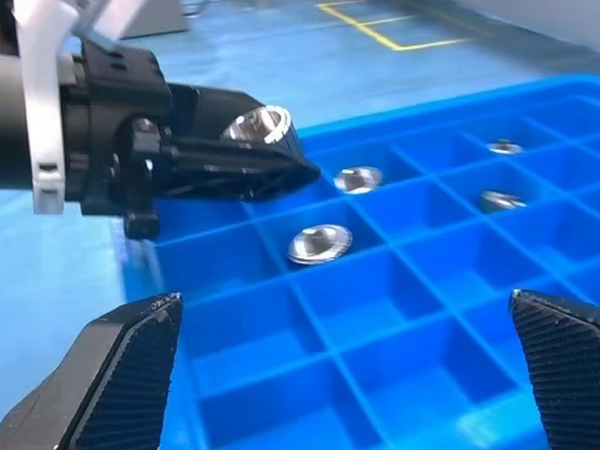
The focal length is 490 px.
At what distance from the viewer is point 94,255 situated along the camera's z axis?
13.34 inches

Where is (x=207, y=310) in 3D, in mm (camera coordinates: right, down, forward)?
(-41, 38, 214)

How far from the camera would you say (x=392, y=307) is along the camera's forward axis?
24.1 centimetres

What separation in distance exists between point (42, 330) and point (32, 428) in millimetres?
252

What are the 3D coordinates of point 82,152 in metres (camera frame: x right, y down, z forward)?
(-0.079, -0.026, 0.177)

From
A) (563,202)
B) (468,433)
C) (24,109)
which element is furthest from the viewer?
(563,202)

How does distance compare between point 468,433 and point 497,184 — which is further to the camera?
point 497,184

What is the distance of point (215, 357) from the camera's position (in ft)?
0.733

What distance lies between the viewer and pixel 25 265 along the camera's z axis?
1.097ft

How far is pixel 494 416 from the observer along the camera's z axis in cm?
14.3

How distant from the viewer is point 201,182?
195 mm

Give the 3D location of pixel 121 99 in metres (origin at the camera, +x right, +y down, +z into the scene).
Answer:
(-0.064, -0.045, 0.179)

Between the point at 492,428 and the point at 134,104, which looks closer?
the point at 492,428

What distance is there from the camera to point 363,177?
0.297 m

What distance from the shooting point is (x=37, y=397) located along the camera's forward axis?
0.211ft

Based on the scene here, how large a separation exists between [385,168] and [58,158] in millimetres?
195

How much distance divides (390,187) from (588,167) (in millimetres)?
122

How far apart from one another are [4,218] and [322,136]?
278mm

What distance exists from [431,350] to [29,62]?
7.18 inches

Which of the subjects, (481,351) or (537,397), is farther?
(481,351)

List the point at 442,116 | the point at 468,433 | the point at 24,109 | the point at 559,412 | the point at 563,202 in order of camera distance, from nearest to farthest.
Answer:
the point at 559,412, the point at 468,433, the point at 24,109, the point at 563,202, the point at 442,116

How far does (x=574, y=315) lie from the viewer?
3.28 inches

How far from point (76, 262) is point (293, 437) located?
0.703ft
